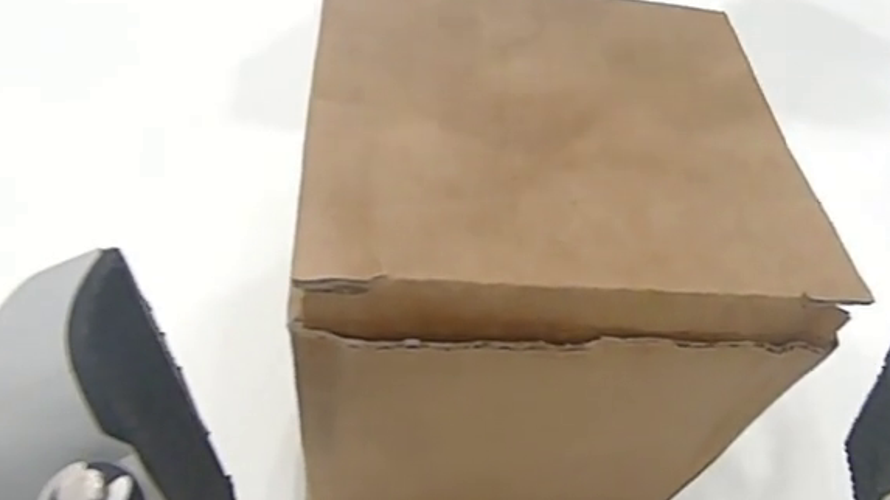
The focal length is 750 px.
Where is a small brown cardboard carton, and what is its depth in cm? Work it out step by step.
Position in the image: (569, 256)
Edges: (295, 236), (868, 296)
Span in pixels = √((868 - 295)² + (296 - 236)²) = 576 px
Physical span ≈ 8.7 cm
Depth = focal length · physical span / span in pixels = 750 · 8.7 / 576 = 11.3 cm
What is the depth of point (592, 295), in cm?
10.9
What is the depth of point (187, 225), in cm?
20.1
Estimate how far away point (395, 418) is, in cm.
13.0
